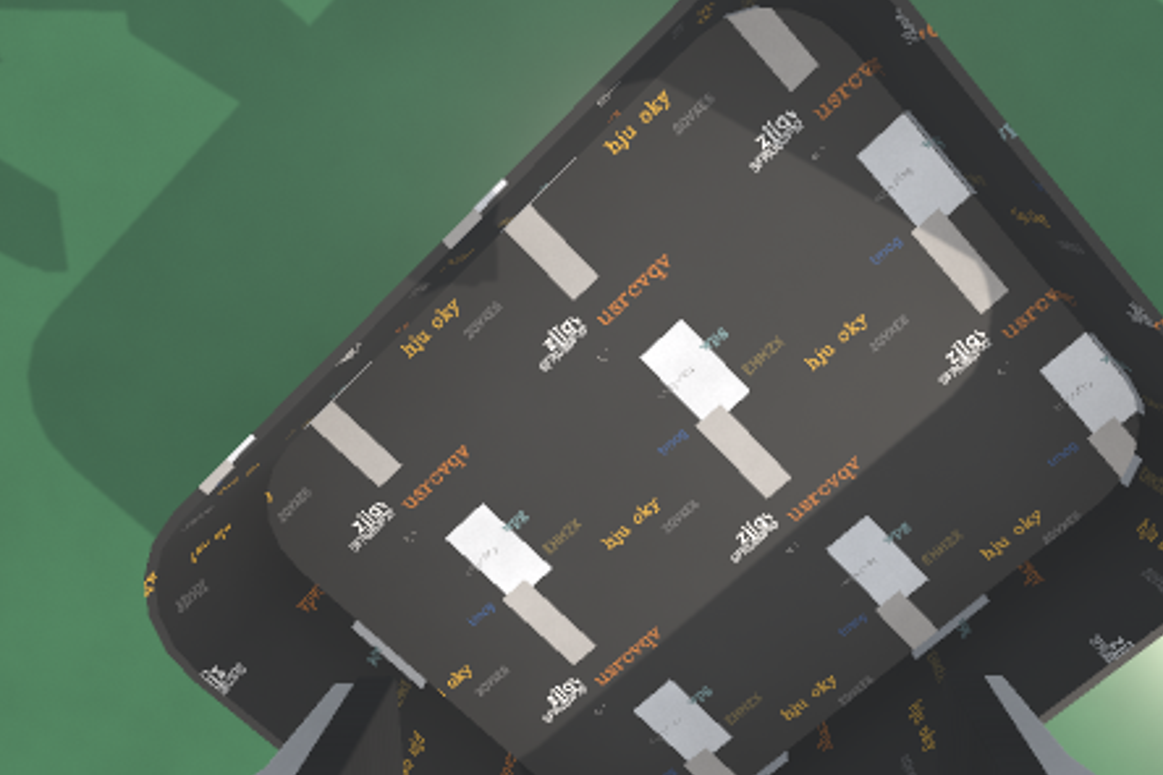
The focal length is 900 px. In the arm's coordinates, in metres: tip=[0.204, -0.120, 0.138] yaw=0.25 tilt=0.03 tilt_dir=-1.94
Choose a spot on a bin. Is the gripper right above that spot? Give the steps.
Bin: at (719, 483)
Going straight down, the gripper lands at: (679, 487)
Error right in the image ≈ 0.013 m
Error up in the image ≈ 0.002 m
Image right, in the arm's axes = (cos(yaw), sin(yaw)) = (cos(0.25), sin(0.25)) = (0.969, 0.247)
Image up, in the arm's axes = (-sin(yaw), cos(yaw)) = (-0.247, 0.969)
Move = error right × image right + error up × image up = 0.013 × (0.969, 0.247) + 0.002 × (-0.247, 0.969) = (0.012, 0.005) m
Target = tip + move = (0.204, -0.120) + (0.012, 0.005) = (0.216, -0.115) m
Distance to move = √(0.012² + 0.005²) = 0.013 m
Lined up (within 0.02 m)? 0.013 < 0.02, so yes
